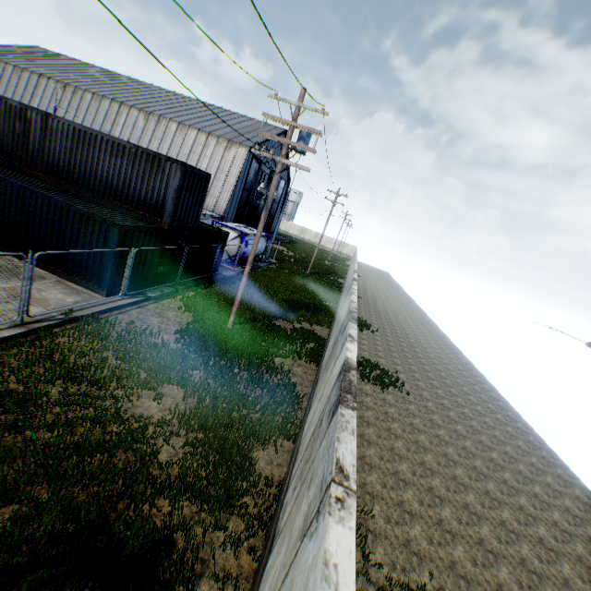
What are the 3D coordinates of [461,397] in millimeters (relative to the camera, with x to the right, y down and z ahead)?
(8629, 5312, 15383)

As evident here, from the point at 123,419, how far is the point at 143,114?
44419 millimetres

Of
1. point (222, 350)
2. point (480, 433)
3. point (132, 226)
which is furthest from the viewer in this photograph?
point (480, 433)

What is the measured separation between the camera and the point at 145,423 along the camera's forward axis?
6.80 metres

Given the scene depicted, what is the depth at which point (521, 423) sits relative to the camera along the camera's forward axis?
14.9 meters

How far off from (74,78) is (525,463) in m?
64.0

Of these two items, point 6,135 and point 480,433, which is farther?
point 6,135

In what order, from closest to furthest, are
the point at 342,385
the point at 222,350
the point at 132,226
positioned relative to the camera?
the point at 342,385, the point at 222,350, the point at 132,226

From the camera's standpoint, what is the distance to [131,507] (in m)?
5.23

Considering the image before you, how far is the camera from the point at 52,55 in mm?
49438

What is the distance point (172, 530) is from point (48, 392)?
169 inches

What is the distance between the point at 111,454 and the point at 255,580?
11.5 ft

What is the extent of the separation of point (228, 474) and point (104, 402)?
3258 millimetres

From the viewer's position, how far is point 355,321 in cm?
725

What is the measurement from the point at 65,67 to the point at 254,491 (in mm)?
65326

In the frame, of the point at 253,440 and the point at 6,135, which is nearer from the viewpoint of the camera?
the point at 253,440

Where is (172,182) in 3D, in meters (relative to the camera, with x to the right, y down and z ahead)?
(-5.41, -4.96, 12.96)

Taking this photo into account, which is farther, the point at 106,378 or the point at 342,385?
the point at 106,378

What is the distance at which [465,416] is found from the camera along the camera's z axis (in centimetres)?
1340

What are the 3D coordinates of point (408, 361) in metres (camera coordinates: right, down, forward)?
(6.82, 3.98, 17.83)

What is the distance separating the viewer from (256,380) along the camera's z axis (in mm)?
9875

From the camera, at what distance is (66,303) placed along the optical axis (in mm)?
10344

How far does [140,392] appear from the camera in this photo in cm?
786
